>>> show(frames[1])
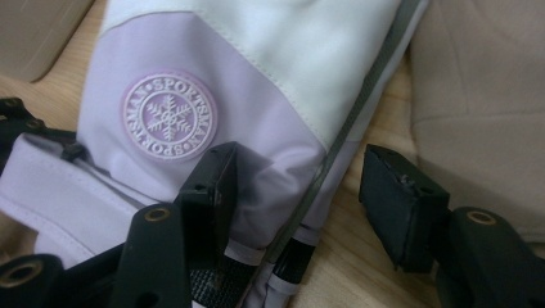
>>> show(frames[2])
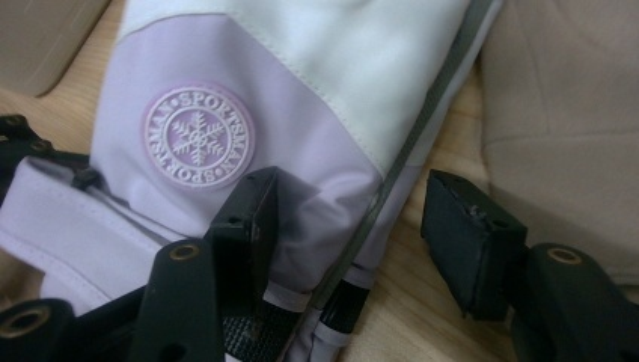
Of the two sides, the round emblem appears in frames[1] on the left.
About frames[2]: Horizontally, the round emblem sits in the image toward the left.
